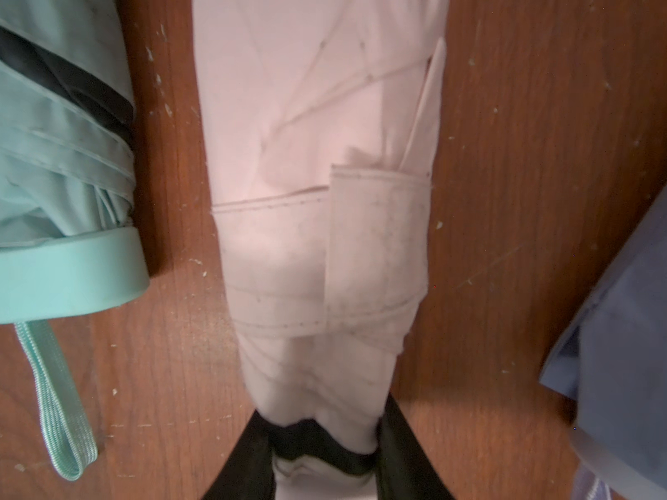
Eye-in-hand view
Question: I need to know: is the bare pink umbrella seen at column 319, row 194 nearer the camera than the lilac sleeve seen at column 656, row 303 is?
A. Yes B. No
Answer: A. Yes

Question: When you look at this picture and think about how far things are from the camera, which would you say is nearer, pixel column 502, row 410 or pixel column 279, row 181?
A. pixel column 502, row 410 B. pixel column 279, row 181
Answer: B. pixel column 279, row 181

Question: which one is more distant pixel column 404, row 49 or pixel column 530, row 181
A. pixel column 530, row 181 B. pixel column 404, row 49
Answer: A. pixel column 530, row 181

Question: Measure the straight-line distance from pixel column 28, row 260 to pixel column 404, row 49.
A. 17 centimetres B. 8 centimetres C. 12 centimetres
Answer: C. 12 centimetres

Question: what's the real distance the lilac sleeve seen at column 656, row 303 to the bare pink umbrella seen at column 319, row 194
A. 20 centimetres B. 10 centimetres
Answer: B. 10 centimetres

